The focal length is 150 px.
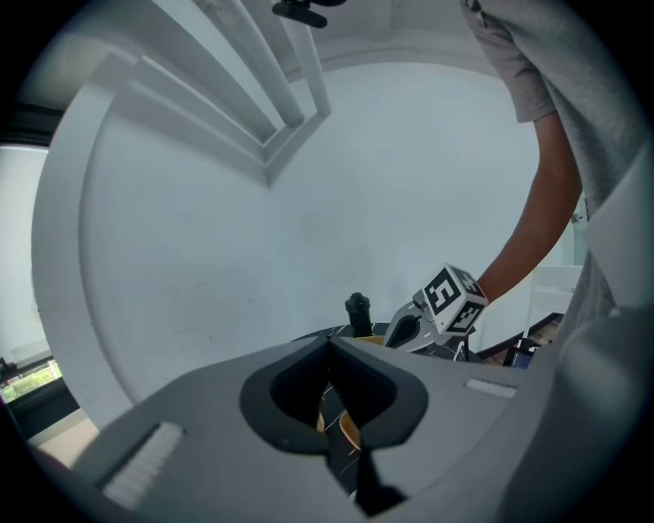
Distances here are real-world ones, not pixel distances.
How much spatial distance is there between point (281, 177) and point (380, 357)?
3.345ft

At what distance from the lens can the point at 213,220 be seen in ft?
1.619

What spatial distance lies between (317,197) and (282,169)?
30.1cm

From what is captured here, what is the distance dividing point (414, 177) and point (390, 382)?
3.091 feet

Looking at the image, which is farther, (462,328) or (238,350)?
(238,350)

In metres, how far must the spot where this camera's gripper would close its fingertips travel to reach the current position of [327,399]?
0.387

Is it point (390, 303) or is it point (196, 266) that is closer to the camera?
point (196, 266)

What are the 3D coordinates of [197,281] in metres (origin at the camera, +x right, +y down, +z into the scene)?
(-0.409, 0.063, 0.408)

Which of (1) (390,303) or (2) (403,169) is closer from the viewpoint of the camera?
(2) (403,169)

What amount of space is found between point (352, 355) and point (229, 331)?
0.579m

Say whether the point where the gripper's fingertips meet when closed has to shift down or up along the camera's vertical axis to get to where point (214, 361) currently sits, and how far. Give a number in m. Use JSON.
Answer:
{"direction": "down", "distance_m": 0.269}

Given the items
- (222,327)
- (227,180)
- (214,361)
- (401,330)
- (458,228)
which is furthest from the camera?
(458,228)

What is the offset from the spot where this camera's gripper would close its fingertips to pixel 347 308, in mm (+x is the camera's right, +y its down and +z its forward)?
(67, 111, 409)

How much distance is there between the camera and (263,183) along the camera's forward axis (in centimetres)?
85.2

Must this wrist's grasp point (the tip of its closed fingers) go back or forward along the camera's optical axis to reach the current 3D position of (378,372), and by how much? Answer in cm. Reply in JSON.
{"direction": "back", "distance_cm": 4.8}

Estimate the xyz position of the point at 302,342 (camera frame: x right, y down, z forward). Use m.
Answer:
(-0.015, 0.054, 0.095)

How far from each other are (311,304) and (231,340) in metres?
0.544

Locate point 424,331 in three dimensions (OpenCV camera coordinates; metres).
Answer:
(0.163, 0.116, 0.218)

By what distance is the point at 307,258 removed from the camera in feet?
3.008

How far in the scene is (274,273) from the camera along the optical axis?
849mm

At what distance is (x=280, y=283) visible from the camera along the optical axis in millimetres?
887

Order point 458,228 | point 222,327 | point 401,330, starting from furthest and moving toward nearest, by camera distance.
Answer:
point 458,228, point 222,327, point 401,330

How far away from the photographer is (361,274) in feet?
2.834

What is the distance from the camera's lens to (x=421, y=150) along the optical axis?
66.8 cm

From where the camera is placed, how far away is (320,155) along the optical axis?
0.793m

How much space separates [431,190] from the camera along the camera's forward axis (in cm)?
69.9

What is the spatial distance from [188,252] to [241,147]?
25.44 inches
